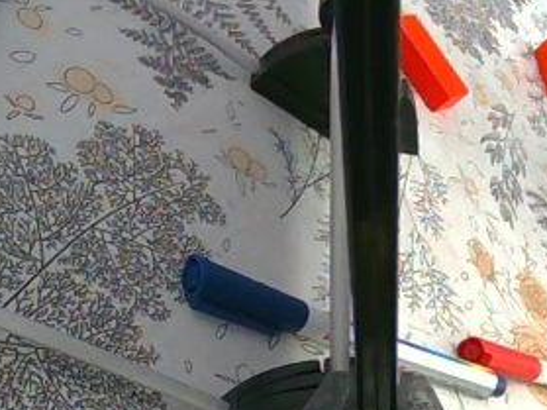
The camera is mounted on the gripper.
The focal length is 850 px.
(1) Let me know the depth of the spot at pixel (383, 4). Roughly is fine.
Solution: 3 inches.
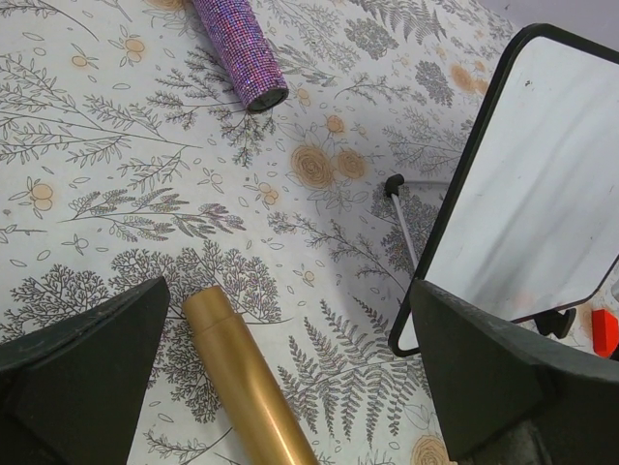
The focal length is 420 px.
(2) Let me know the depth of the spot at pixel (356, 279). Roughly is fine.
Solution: 13 inches.
